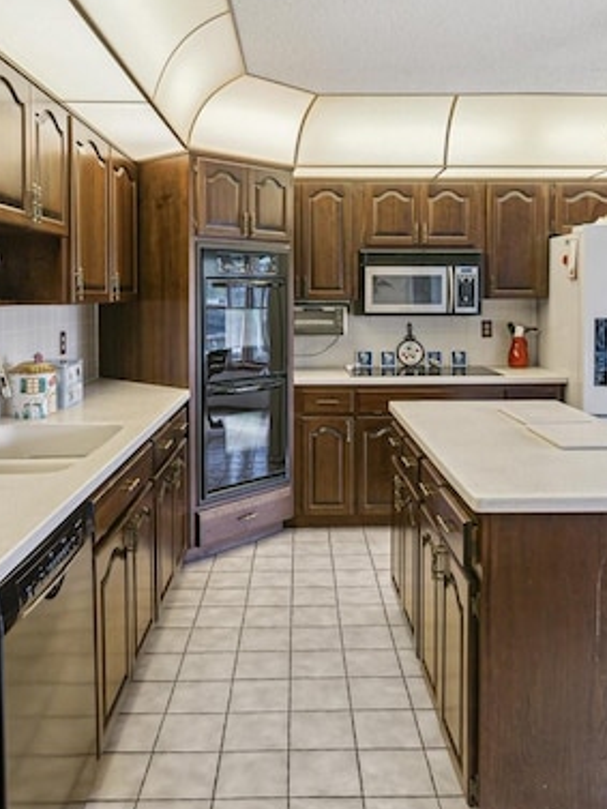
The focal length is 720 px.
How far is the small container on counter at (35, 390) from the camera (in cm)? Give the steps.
Opposite edges: (36, 353), (36, 419)
True span ~ 26.5 cm
Span in pixels = 419 - 353 = 66 px
Depth = focal length * true span / span in pixels = 720 * 26.5 / 66 = 289.1 cm
